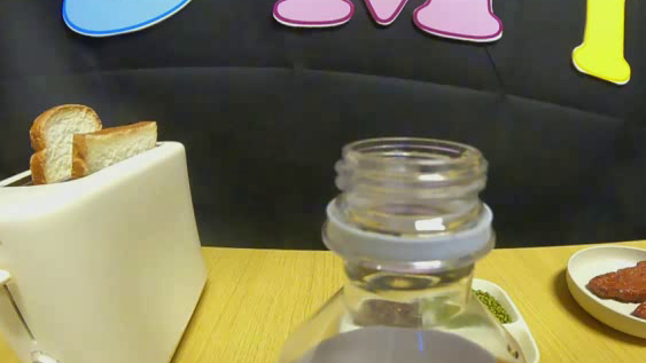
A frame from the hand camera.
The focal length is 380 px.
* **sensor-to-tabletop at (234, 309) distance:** 32.5 centimetres
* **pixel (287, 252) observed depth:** 45.0 centimetres
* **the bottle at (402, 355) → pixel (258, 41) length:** 51.2 centimetres
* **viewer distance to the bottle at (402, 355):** 7.4 centimetres
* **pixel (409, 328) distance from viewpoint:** 7.7 centimetres
